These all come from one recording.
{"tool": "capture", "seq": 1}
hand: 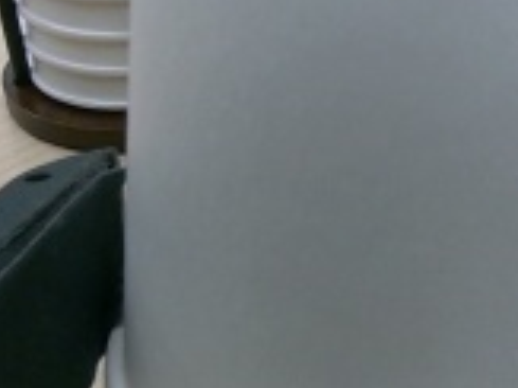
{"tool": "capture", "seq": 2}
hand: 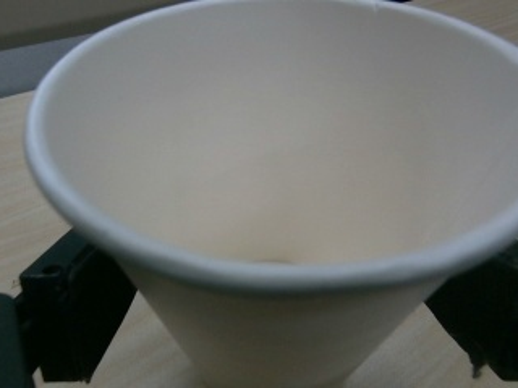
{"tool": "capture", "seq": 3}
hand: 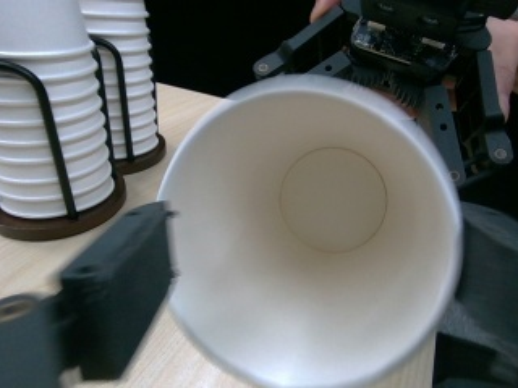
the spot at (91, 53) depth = 26.8 cm
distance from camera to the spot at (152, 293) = 8.4 cm
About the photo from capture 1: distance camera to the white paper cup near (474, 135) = 5.3 cm
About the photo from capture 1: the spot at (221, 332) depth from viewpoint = 6.9 cm
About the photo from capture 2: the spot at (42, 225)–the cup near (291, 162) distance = 14.6 cm
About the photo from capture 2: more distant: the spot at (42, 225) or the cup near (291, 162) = the spot at (42, 225)
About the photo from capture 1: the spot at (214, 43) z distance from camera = 6.1 cm
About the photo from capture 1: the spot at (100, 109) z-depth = 29.0 cm
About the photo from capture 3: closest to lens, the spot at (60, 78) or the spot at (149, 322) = the spot at (149, 322)
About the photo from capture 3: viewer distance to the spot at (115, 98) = 32.9 cm
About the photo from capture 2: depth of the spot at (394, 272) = 3.5 cm
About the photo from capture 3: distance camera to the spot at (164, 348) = 20.7 cm
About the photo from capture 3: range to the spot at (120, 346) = 7.2 cm
